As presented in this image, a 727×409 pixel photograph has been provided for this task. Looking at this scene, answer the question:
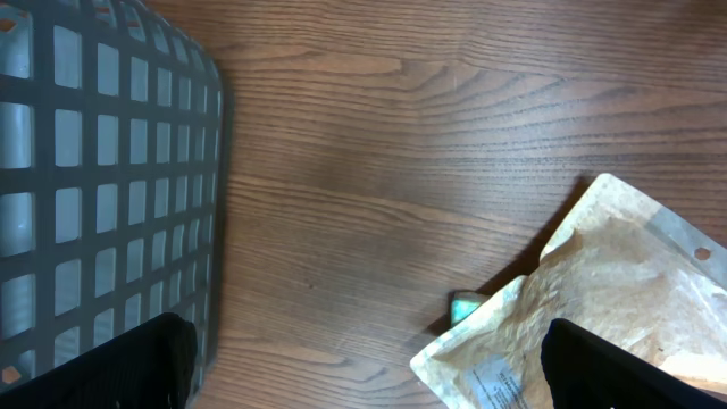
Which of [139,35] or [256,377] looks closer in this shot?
[139,35]

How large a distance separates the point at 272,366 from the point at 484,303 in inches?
8.89

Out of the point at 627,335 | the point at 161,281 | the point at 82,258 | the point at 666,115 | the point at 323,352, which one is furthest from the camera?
the point at 323,352

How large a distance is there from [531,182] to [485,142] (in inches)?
2.00

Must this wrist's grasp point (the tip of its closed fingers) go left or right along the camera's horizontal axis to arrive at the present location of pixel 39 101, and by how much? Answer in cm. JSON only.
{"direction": "left", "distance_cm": 13.3}

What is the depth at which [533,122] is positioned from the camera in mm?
305

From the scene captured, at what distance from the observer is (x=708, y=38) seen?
0.28 metres

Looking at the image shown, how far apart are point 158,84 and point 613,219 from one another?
1.050 feet

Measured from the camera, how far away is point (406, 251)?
338 millimetres

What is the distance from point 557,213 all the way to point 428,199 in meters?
0.11

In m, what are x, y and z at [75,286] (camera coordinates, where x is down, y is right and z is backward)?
(0.040, -0.144, -0.182)

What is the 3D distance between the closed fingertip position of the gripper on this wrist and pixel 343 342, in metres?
0.28

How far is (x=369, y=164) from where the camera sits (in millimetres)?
334

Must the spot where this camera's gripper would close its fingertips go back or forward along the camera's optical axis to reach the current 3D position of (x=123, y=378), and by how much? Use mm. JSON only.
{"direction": "back", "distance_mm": 23}

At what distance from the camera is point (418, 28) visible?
0.31 m

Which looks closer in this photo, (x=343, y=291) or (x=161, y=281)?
(x=161, y=281)

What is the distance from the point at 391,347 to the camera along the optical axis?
1.156 ft

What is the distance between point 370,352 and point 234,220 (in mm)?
186

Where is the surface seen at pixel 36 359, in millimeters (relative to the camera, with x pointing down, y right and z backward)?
(70, -150, -167)

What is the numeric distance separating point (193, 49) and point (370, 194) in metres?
0.18

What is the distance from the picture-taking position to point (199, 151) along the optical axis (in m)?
0.28

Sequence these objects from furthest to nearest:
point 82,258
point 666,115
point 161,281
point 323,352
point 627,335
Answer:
point 323,352
point 666,115
point 161,281
point 627,335
point 82,258

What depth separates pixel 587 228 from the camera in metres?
0.27

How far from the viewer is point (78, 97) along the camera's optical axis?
0.553 ft

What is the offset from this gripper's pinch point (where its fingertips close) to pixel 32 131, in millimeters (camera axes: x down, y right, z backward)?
(-64, -135, -54)

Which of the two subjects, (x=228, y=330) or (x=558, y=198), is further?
(x=228, y=330)

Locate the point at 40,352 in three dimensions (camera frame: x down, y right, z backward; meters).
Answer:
(0.068, -0.149, -0.168)
